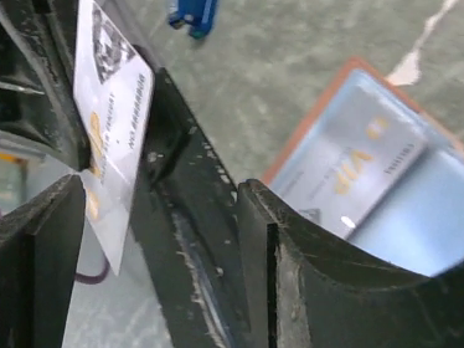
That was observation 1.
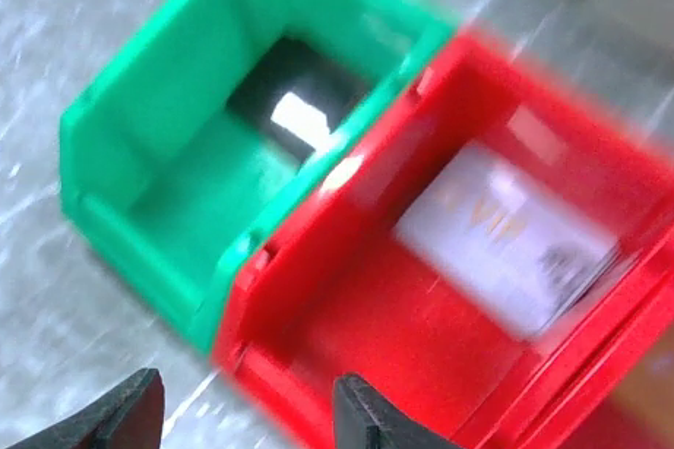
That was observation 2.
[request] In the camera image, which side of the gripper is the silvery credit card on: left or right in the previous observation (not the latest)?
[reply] Right
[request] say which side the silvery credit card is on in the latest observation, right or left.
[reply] Right
